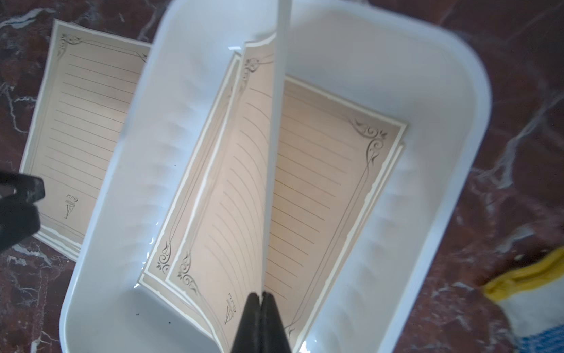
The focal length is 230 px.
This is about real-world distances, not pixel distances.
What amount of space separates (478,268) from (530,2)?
221 mm

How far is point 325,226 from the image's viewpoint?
23.5 centimetres

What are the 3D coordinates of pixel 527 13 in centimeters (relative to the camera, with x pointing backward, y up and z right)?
(-22.2, 13.4, 21.2)

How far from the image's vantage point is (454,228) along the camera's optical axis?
226mm

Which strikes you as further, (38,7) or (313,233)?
(38,7)

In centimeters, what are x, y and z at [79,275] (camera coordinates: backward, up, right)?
(-19.8, -8.7, -19.1)

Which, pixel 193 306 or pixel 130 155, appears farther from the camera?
pixel 193 306

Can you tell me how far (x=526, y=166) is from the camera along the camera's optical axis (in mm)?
221

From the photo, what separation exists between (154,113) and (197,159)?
0.066 m

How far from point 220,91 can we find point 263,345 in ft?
0.772

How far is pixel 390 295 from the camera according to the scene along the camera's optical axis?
0.178 meters

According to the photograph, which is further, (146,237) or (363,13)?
(146,237)

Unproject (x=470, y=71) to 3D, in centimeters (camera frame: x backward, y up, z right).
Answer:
(-16.1, 6.4, 12.1)

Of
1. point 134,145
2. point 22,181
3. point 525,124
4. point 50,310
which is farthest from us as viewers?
point 50,310

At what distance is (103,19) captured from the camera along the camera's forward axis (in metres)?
0.277

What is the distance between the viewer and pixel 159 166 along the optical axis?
23.7 cm

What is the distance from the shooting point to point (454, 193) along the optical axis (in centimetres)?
16.5

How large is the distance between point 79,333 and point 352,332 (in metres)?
0.257

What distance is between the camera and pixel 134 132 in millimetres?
195

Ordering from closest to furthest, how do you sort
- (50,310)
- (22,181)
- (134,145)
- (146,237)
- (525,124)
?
(22,181), (134,145), (525,124), (146,237), (50,310)

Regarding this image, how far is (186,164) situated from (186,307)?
15.1cm

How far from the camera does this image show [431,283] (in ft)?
0.749

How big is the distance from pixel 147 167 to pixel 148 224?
70 mm
